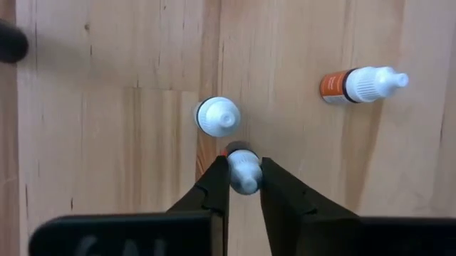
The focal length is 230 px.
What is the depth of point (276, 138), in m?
0.145
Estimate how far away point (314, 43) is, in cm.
14.4
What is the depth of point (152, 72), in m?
0.126
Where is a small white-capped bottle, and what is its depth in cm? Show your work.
Position in the image: (217, 114)
Edges: (217, 97), (217, 136)
Size in pixels = 136 - 97 = 39 px
True size ≈ 1.7 cm
Depth = focal length × true size / size in pixels = 230 × 1.7 / 39 = 10.0 cm
